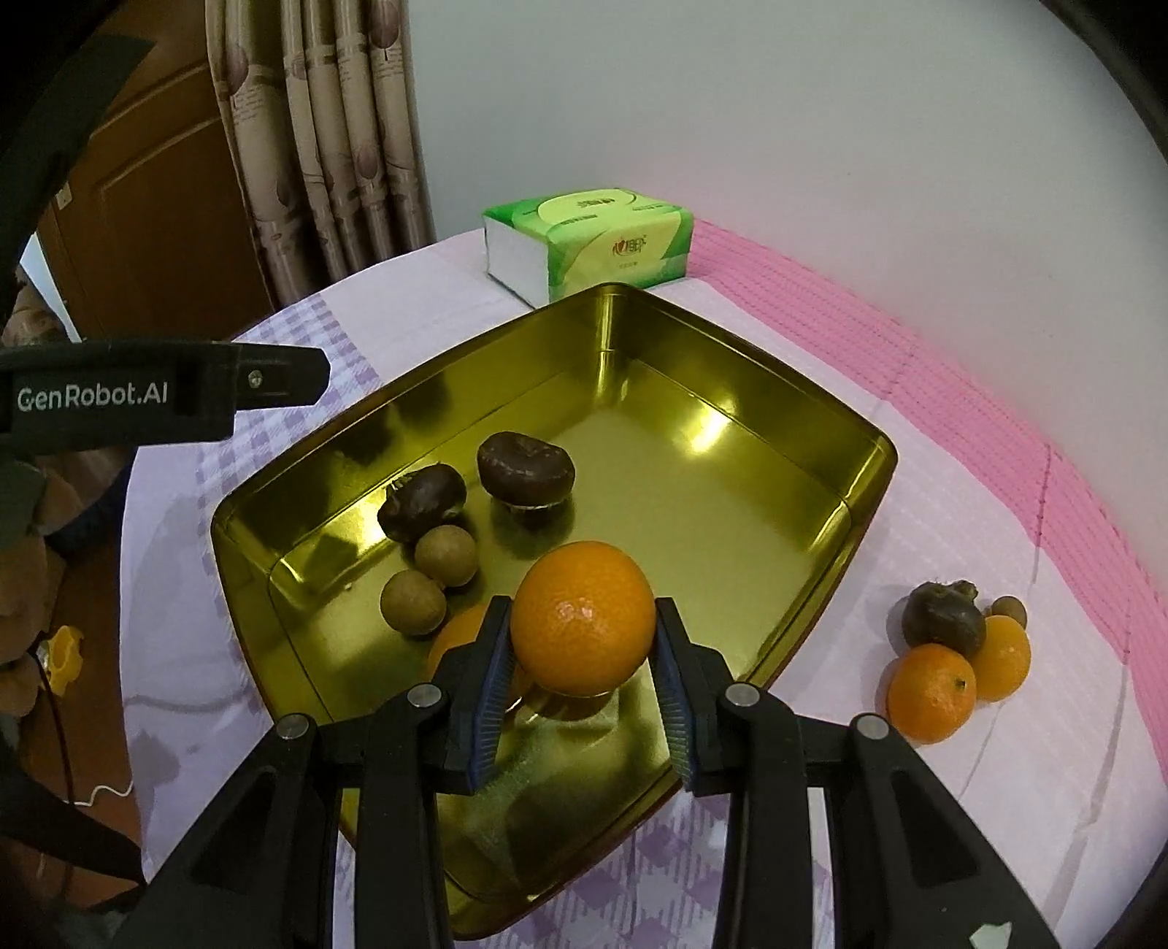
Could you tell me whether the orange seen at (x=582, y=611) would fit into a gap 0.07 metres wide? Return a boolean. True
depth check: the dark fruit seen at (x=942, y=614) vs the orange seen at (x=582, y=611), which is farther dark fruit
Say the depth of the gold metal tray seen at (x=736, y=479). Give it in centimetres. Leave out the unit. 20.7
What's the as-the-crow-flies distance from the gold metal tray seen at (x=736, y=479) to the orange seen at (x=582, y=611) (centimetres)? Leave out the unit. 13.6
